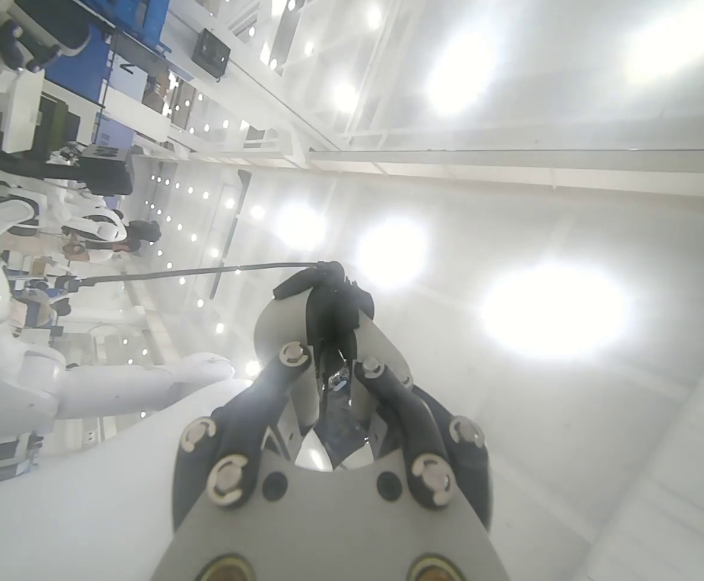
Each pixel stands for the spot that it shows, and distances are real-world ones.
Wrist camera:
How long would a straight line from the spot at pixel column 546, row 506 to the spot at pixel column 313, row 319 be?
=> 8.2 ft
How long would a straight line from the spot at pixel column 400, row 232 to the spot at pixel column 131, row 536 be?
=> 9.3 ft
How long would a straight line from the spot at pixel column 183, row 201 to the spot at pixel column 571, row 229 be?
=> 24.9 ft
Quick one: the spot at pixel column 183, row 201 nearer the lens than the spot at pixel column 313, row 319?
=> No
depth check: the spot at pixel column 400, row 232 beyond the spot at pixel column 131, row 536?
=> Yes
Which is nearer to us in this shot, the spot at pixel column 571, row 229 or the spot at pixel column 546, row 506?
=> The spot at pixel column 546, row 506
